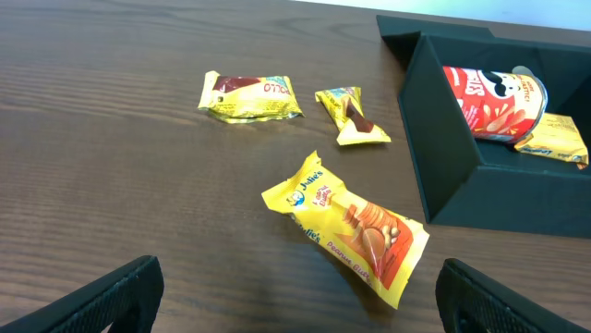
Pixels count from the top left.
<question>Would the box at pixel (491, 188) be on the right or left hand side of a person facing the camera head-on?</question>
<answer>Left.</answer>
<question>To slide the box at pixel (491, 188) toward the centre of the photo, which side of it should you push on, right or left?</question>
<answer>Right.</answer>
